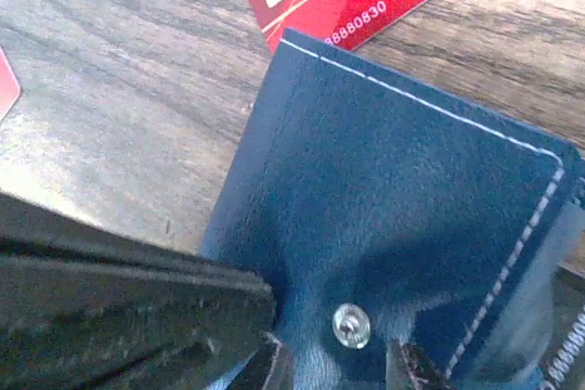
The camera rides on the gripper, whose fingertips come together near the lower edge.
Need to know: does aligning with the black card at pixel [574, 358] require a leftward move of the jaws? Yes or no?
No.

